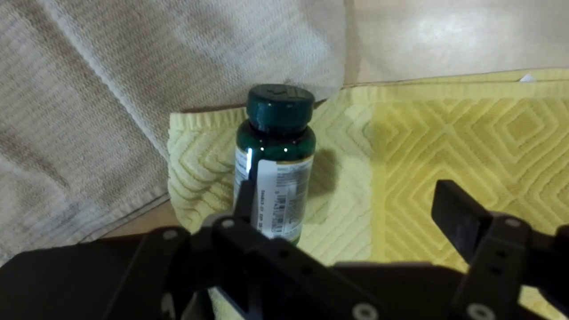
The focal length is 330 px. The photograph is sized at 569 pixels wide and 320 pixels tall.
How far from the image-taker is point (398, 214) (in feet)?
0.91

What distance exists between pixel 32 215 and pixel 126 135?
0.10m

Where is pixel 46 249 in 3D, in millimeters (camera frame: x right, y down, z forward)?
(-197, 73, 268)

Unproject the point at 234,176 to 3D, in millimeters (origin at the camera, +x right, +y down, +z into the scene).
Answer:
(-40, 12, 251)

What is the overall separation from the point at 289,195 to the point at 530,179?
197 mm

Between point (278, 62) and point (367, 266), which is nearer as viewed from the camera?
point (367, 266)

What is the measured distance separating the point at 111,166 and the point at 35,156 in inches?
2.10

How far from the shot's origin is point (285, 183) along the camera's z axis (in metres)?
0.21

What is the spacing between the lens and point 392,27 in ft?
0.75

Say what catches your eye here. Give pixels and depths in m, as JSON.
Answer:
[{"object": "bottle", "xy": [280, 177], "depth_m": 0.210}, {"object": "beige cloth", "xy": [111, 89], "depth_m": 0.233}]

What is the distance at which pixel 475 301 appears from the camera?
0.07 m

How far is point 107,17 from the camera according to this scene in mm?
220

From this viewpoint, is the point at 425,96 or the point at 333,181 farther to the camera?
the point at 333,181

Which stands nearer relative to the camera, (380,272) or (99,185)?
(380,272)

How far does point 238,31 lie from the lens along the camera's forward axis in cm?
22.6

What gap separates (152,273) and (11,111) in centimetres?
22.4

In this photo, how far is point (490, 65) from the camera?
0.24 metres

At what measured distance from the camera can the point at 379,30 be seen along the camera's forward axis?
23.0cm
